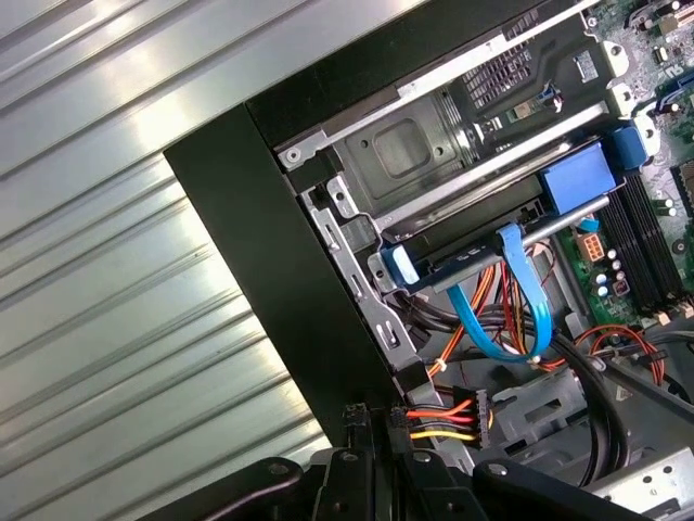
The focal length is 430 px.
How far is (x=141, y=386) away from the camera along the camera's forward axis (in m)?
0.351

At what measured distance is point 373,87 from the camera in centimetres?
15.5

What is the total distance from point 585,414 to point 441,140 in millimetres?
251

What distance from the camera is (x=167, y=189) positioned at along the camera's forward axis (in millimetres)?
330

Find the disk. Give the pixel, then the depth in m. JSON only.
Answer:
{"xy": [477, 238], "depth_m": 0.184}

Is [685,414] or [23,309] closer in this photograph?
[685,414]

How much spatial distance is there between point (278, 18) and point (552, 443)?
391 millimetres

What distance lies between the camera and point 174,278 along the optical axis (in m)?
0.339

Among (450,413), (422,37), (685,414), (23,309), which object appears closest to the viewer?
(422,37)

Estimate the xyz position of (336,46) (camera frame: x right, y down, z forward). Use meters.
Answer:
(-0.008, -0.163, 0.317)

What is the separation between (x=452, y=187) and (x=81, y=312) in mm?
310

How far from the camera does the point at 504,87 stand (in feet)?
0.836

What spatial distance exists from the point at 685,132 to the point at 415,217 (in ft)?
0.888

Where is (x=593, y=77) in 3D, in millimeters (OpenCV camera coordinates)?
(105, -80, 181)

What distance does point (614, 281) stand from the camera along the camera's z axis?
0.330 meters

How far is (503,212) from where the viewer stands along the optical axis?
0.184 metres

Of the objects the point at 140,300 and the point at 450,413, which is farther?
the point at 140,300

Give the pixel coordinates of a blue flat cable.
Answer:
[535, 305]

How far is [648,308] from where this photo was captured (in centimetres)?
33.0
